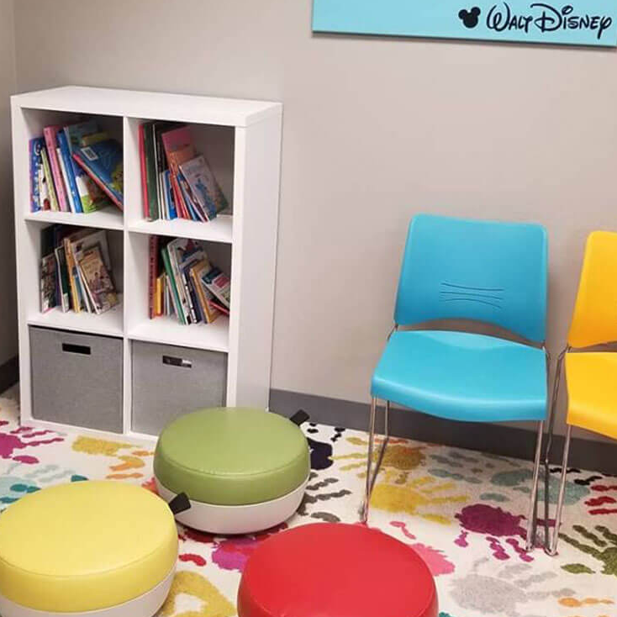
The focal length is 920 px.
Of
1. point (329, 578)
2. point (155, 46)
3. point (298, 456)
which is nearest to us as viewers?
point (329, 578)

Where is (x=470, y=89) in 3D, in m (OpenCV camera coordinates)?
(0.49, -0.66, 2.76)

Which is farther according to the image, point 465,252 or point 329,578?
point 465,252

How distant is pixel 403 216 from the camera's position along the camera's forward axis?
2.92 meters

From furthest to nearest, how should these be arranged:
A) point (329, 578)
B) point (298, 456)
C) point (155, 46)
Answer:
point (155, 46), point (298, 456), point (329, 578)

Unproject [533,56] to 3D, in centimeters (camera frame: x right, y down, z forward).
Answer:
(66, -74, 268)

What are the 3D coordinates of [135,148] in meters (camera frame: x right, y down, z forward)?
(-0.52, -0.48, 2.72)

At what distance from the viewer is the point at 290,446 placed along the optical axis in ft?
8.32

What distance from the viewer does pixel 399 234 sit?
2.94 meters

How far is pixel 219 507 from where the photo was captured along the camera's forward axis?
2.40 metres

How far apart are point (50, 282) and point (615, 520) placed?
1.89 m

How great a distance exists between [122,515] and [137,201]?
3.42 feet

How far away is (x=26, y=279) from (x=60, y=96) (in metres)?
0.59

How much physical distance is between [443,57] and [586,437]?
4.18ft

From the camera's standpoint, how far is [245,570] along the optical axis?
204cm

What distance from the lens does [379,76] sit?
9.23ft

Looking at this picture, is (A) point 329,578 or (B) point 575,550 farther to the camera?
(B) point 575,550

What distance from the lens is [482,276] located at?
9.08 ft

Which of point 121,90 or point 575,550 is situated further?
point 121,90

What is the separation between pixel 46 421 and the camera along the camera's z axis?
302 cm

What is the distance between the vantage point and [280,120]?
9.55ft

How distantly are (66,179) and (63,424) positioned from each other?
2.65ft

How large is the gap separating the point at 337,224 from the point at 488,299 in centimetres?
55
